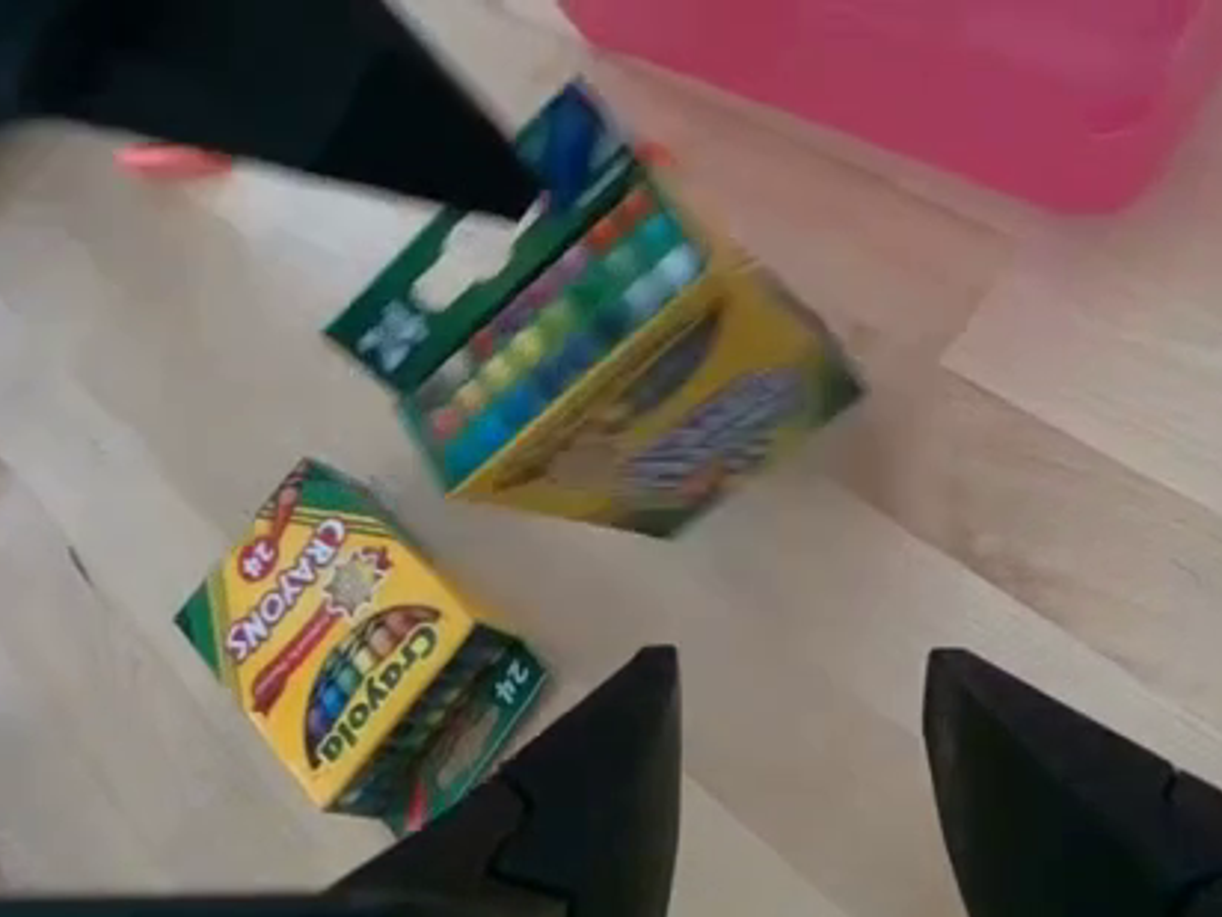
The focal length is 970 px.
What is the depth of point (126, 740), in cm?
34.5
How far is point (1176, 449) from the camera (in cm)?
25.8
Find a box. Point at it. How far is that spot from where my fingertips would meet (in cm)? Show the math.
Where the fingertips would meet: at (820, 694), depth: about 10.9 cm
Box: at (384, 684), depth: about 28.2 cm
Ahead = object depth - fingertip depth = 28.2 - 10.9 = 17.3 cm
Right of the fingertips: about -11.1 cm
Down from the fingertips: about 2.7 cm
Total distance = sqrt(ahead^2 + right^2 + down^2) = sqrt(17.3^2 + (-11.1)^2 + 2.7^2) = 20.7 cm
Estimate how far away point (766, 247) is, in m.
0.324
